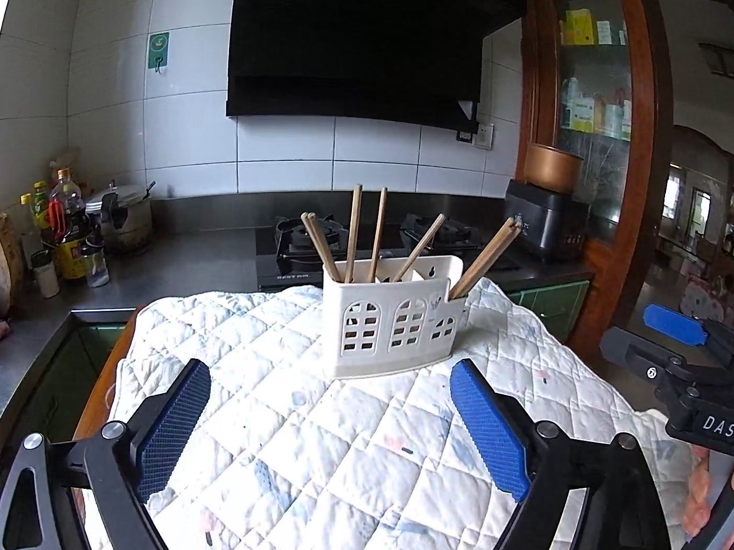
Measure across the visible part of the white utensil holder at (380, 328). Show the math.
True size ≈ 15.5 cm
Edge pixels: (389, 259), (396, 371)
Size in pixels = √((396 - 389)² + (371 - 259)²) = 112 px
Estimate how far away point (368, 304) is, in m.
0.372
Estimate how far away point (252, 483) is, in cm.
26.1
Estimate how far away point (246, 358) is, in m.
0.440
